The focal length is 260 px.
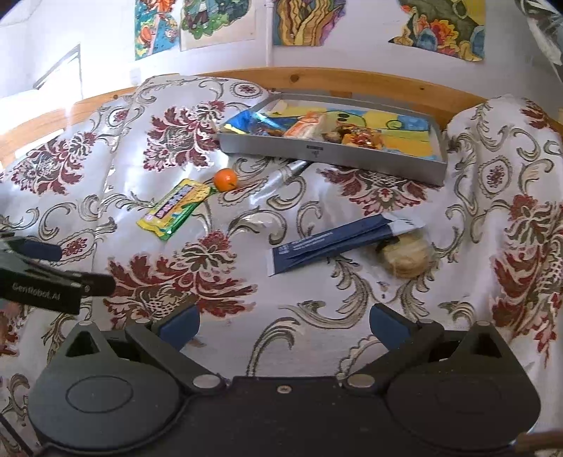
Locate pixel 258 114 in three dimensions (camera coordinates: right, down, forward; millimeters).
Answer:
(-46, -226, 425)

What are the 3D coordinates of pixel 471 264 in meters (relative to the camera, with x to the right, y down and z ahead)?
(0.187, 0.022, 0.215)

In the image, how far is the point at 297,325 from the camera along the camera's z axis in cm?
19.2

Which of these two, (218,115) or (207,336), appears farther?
(218,115)

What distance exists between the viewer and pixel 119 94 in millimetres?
528

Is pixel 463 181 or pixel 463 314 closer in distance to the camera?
pixel 463 314

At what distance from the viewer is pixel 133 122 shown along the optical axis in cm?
38.3

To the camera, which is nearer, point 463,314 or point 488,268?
point 463,314

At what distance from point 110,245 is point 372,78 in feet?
1.846

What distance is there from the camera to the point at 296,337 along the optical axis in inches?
7.25

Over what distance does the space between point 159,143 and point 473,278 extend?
18.90 inches

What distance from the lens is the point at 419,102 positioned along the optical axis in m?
0.448

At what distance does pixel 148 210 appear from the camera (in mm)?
337

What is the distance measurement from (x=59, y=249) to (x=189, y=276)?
0.153m

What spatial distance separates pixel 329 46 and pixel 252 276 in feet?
1.896

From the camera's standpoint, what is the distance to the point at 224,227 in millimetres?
310

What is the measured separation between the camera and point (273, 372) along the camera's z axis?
16.8 cm
